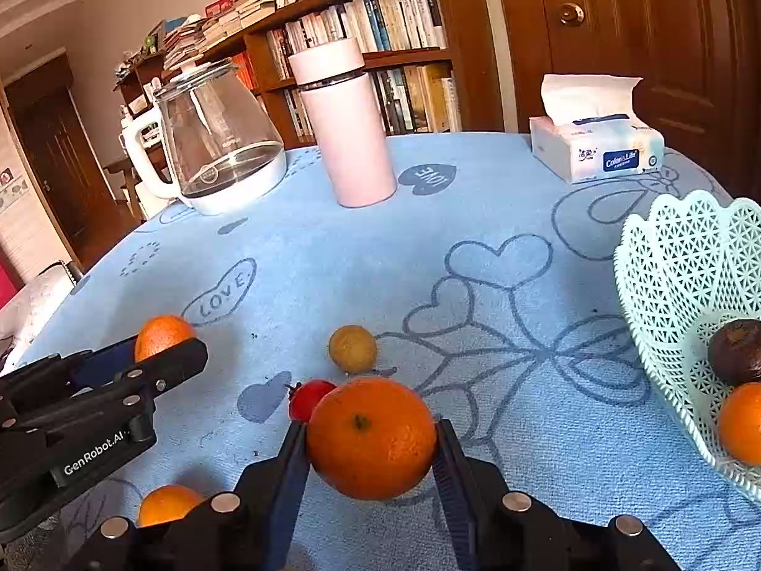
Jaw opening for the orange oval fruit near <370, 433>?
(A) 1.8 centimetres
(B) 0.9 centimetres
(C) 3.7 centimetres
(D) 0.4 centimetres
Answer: (C) 3.7 centimetres
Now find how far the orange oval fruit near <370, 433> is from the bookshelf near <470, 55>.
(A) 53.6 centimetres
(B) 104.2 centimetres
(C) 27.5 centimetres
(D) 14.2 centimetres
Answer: (B) 104.2 centimetres
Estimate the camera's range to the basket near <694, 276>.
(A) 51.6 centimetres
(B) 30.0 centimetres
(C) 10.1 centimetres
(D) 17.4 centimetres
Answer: (D) 17.4 centimetres
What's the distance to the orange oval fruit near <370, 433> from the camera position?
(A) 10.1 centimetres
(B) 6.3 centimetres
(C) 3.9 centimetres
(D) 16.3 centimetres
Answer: (A) 10.1 centimetres
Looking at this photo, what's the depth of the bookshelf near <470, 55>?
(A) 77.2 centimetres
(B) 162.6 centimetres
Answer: (A) 77.2 centimetres
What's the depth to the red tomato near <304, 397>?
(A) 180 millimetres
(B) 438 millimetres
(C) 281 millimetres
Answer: (A) 180 millimetres
